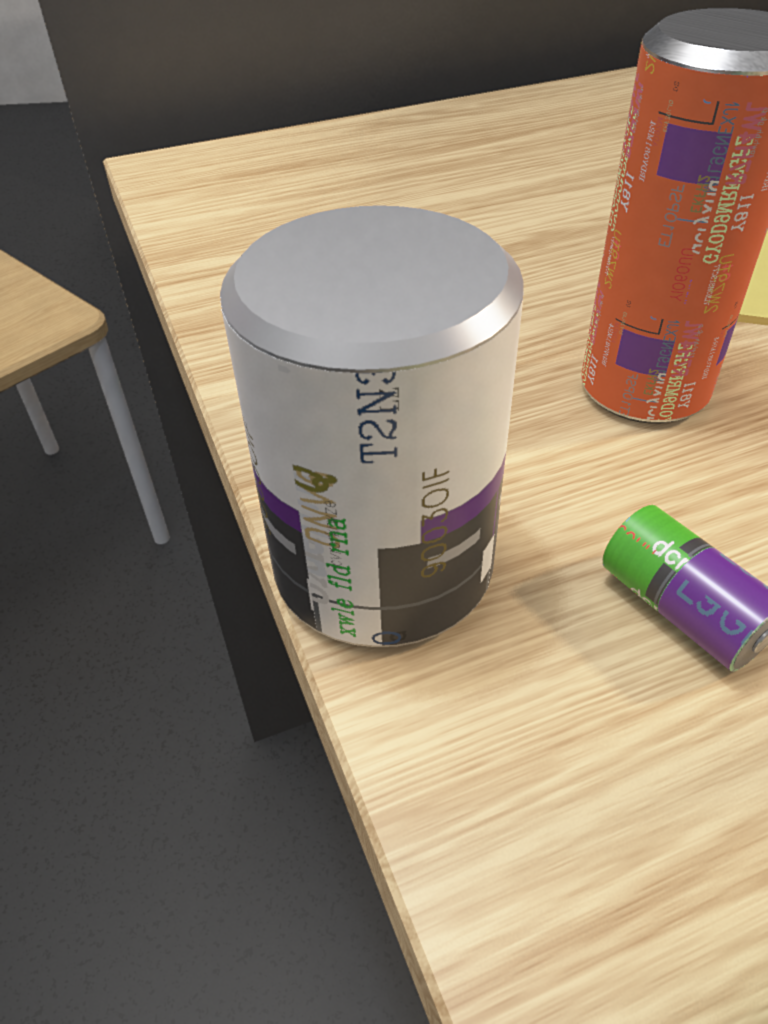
Is the width of the can at column 376, row 413 above 2.9 centimeters? Answer in JSON.
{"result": true}
From where the camera stands, is the can at column 376, row 413 or the battery closer? Answer in JSON.
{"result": "can"}
The can at column 376, row 413: how long, in cm? Answer in JSON.
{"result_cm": 12.5}
